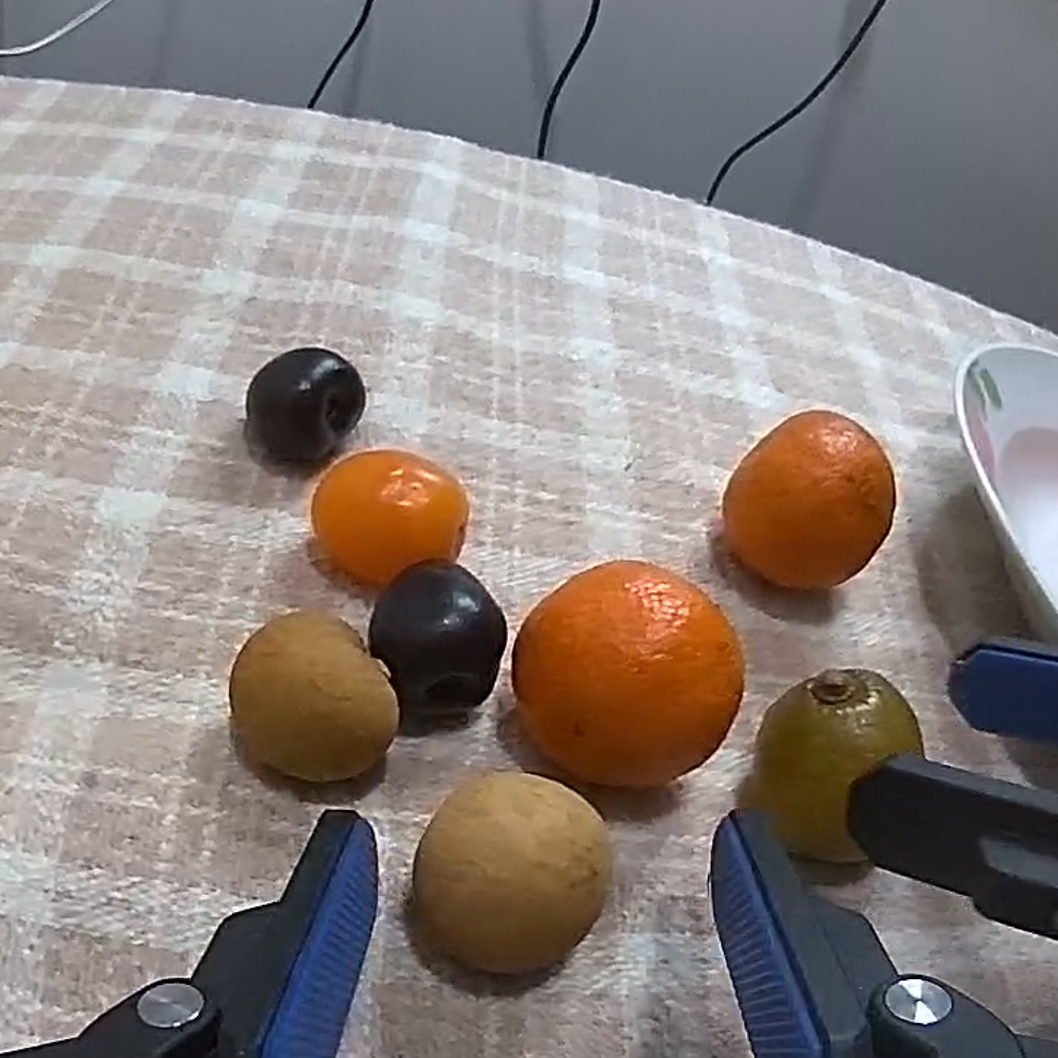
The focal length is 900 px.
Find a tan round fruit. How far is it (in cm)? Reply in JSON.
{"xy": [511, 871], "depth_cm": 11.1}
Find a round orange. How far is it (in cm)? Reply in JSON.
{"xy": [625, 667], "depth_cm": 13.1}
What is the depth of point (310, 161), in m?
0.249
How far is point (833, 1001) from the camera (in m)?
0.075
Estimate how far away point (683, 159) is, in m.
0.473
